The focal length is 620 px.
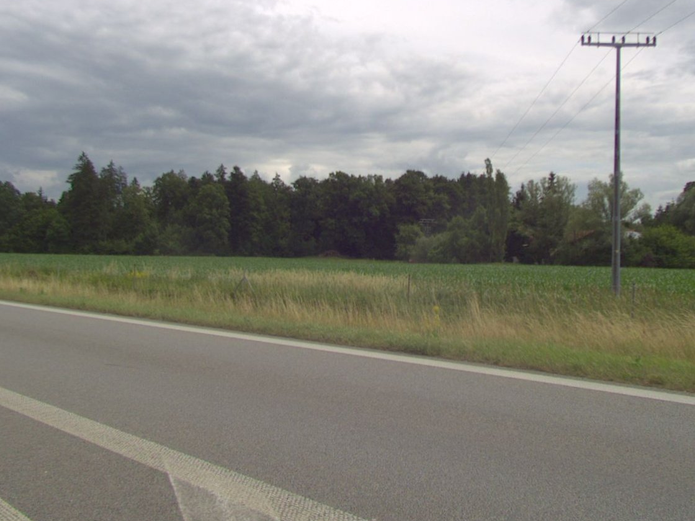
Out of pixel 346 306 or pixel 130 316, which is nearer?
pixel 130 316

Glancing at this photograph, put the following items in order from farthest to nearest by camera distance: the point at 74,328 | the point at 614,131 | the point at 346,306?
the point at 614,131 → the point at 346,306 → the point at 74,328

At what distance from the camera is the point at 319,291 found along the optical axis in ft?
61.4

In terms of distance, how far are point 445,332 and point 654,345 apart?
150 inches

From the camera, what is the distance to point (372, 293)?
63.2ft

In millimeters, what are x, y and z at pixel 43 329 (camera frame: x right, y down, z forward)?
(-5358, 1181, 11075)

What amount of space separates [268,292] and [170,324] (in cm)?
769

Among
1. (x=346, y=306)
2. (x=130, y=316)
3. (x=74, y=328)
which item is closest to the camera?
(x=74, y=328)

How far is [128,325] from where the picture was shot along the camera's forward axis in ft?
38.3

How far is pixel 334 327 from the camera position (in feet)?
43.5

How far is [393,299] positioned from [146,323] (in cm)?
1006

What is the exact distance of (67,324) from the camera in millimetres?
11923

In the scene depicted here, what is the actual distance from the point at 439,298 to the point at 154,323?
10.6 metres

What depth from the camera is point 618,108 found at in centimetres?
2745

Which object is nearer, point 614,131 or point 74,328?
point 74,328

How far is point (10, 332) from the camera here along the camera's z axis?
10788 mm

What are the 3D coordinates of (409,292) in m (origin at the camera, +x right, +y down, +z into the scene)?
(2.04, 1.01, 20.44)

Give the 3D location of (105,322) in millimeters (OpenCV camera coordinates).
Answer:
(-4643, 1155, 12072)

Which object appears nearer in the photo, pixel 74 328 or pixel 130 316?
pixel 74 328

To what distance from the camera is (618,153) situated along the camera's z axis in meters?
27.4

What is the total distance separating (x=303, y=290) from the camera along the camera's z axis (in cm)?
1927

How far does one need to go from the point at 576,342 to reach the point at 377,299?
24.6 feet

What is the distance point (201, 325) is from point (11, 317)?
4.65m
